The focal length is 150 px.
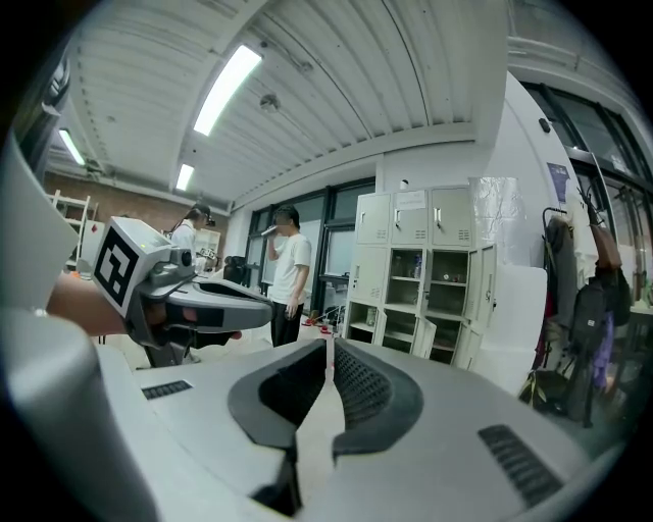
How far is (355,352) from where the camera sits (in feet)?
0.28

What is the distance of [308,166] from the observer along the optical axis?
7.893ft

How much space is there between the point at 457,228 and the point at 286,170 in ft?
9.77

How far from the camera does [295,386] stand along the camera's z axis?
70 millimetres

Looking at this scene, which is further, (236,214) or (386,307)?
(236,214)

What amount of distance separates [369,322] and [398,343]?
304mm

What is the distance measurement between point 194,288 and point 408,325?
1558 mm

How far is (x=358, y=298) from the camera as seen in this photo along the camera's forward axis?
1.23 metres

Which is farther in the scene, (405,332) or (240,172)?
(240,172)

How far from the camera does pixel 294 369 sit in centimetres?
7.1

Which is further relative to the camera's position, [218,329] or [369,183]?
[369,183]

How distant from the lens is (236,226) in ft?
13.60

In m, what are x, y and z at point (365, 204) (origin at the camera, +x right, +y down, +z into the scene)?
(0.318, -0.512, 1.291)

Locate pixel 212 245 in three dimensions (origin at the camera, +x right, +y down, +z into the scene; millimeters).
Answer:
(-3606, -538, 4097)

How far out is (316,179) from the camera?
7.964 ft

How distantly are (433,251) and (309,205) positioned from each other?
2.52m

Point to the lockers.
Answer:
(417,291)

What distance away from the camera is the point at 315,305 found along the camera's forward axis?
2414 mm
